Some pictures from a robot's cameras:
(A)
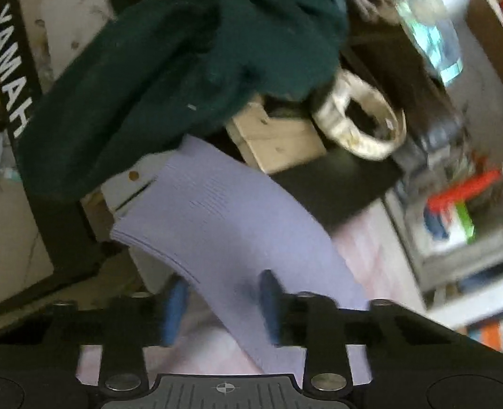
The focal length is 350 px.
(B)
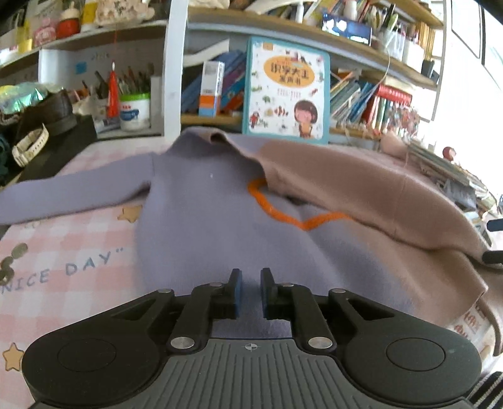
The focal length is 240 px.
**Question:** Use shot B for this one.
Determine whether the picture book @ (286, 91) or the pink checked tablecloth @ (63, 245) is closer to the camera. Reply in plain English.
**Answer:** The pink checked tablecloth is the nearer one.

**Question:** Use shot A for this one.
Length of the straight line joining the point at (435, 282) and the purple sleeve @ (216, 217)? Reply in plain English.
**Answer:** About 45.3 cm, straight-line.

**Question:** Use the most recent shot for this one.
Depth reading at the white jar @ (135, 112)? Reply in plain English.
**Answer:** About 51.1 cm from the camera.

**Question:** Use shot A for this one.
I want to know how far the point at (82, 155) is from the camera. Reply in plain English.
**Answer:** Maybe 18.3 cm.

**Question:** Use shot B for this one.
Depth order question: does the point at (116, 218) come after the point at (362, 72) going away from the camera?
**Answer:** no

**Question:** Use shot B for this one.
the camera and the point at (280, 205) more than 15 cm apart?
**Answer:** yes

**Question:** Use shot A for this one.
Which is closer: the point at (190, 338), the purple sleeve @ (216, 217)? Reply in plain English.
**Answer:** Should be the point at (190, 338).

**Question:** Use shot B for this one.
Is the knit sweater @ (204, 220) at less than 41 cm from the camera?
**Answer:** yes

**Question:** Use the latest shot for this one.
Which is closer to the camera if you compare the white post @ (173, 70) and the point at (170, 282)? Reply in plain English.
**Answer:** The point at (170, 282) is nearer.

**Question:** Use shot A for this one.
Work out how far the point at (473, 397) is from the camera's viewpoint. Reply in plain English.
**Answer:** 5.0 cm, roughly.

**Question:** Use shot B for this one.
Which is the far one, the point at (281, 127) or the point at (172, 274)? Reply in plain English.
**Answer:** That's the point at (281, 127).

